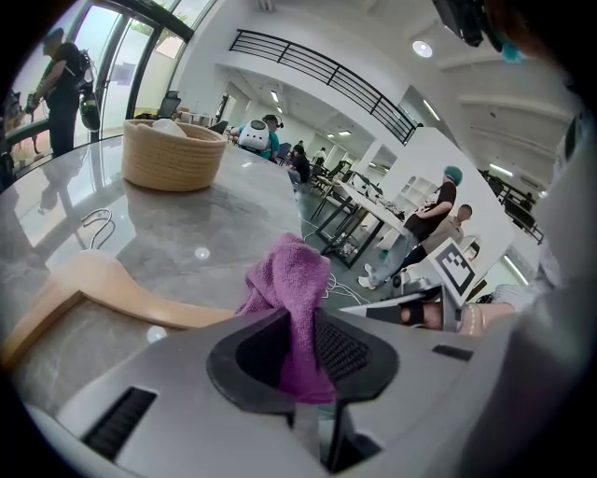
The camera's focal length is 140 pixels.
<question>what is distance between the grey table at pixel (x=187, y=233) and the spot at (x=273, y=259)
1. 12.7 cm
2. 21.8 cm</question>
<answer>1</answer>
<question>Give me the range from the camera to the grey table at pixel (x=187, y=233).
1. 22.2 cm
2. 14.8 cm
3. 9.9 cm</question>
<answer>2</answer>
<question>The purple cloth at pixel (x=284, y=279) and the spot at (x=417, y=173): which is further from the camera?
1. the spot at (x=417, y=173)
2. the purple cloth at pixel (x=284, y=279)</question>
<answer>1</answer>
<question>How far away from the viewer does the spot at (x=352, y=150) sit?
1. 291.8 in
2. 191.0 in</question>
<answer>2</answer>
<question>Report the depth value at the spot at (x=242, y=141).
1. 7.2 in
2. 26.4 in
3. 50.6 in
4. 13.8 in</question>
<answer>3</answer>
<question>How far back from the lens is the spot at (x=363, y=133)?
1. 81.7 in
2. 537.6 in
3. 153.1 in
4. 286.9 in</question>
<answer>3</answer>
